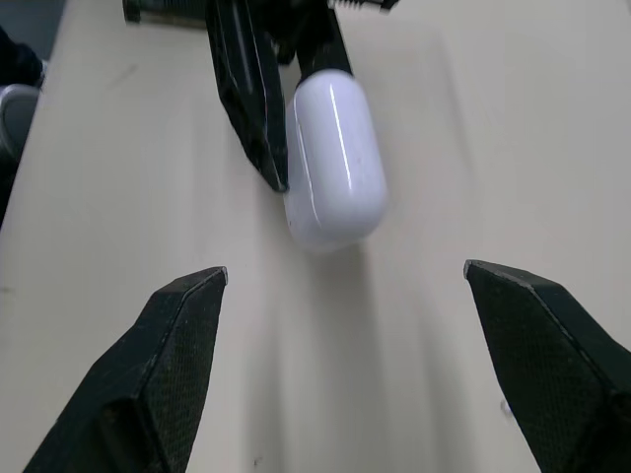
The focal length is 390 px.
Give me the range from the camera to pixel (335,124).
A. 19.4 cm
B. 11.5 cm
B.

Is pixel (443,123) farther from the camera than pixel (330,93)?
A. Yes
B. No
A.

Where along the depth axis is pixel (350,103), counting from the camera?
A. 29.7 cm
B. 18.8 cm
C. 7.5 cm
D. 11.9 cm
D.

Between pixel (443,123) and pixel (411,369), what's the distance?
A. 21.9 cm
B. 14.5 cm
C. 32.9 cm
B.

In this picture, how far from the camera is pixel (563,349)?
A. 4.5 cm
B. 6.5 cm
B.

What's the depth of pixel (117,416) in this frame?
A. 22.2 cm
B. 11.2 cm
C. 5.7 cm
C.

